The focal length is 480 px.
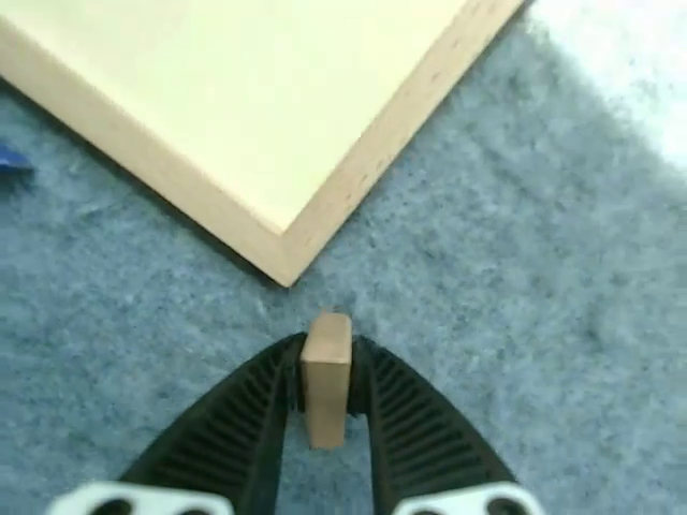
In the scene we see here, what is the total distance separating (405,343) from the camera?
5.18 inches

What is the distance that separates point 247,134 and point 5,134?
5.8 cm

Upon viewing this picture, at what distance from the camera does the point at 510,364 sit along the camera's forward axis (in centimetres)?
13.4

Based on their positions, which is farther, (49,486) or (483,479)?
(49,486)

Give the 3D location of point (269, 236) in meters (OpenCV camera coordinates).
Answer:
(-0.021, -0.005, 0.116)

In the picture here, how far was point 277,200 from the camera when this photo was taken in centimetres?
12.0

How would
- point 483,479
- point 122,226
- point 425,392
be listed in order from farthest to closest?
point 122,226 > point 425,392 > point 483,479

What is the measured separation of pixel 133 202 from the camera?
121 mm

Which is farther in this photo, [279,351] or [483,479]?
[279,351]

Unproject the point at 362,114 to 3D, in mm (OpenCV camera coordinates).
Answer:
(2, -35, 117)

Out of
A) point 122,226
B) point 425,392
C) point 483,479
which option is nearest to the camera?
point 483,479

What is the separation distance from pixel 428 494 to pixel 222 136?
0.089 metres

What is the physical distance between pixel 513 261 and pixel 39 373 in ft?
0.423

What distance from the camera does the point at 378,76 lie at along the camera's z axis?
11.6 centimetres

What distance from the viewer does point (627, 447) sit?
141mm

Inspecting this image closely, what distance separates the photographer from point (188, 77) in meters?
0.114

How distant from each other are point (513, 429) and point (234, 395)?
82mm

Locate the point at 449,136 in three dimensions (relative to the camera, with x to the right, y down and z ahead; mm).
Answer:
(23, -30, 121)

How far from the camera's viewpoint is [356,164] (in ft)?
0.369

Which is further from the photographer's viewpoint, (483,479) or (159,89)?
(159,89)

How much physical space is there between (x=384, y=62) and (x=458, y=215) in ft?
0.137

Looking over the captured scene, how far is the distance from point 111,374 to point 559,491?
0.431 feet

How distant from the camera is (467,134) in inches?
4.78
